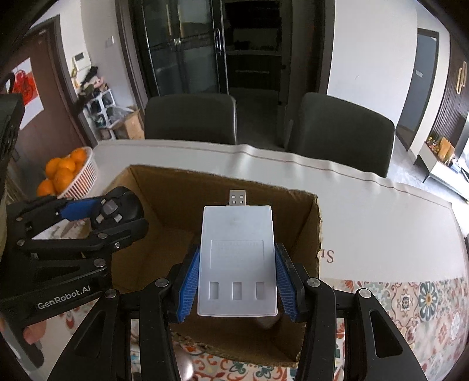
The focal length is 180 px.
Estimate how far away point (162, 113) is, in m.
0.530
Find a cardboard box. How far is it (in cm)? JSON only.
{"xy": [173, 197], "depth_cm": 22.6}
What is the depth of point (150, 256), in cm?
27.8
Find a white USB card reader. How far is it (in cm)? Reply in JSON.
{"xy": [236, 273], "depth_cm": 10.4}
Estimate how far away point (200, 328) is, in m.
0.209
